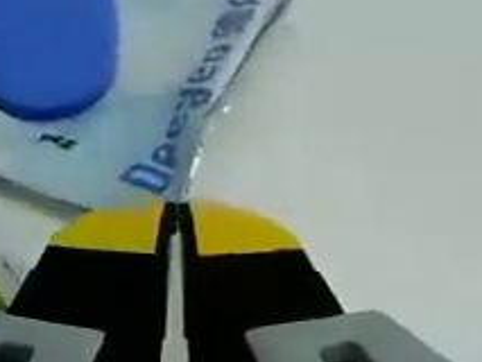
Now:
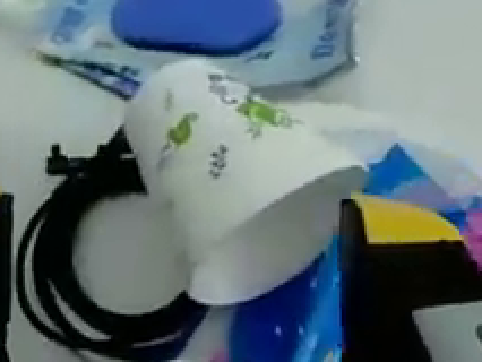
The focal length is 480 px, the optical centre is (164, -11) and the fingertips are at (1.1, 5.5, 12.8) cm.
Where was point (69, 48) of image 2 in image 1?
out of view
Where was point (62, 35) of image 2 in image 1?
out of view
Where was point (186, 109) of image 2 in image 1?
out of view
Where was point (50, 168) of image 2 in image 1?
out of view
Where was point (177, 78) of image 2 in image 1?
out of view
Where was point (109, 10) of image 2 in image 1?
out of view
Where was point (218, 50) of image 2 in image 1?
[10, 108]
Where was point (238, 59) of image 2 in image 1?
[28, 133]
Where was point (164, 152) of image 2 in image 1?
out of view
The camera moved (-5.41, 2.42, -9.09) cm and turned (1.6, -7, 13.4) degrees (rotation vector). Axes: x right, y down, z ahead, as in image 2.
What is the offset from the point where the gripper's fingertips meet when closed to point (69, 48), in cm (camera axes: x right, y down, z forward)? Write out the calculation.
Match in image 1: out of view, so can't triangulate
Estimated depth ≈ 31.4 cm
Right of the camera ≈ -6.4 cm
Down from the camera ≈ 4.0 cm
Offset = (right, down, depth) − fingertips = (-6.4, 4.0, 31.4) − (1.1, 5.5, 12.8) = (-7.5, -1.5, 18.6) cm
Is that point where the fingertips would close? no
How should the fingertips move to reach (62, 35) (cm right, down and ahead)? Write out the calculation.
Match in image 1: out of view, so can't triangulate
Estimated depth ≈ 32.4 cm
Right of the camera = (x − centre x) × depth ÷ focal length = (62 − 164) × 32.4 ÷ 480 = -6.9 cm
Down from the camera = (y − centre y) × depth ÷ focal length = (35 − (-11)) × 32.4 ÷ 480 = 3.1 cm
Offset = (right, down, depth) − fingertips = (-6.9, 3.1, 32.4) − (1.1, 5.5, 12.8) = (-8.0, -2.4, 19.6) cm
Is that point where the fingertips would close? no
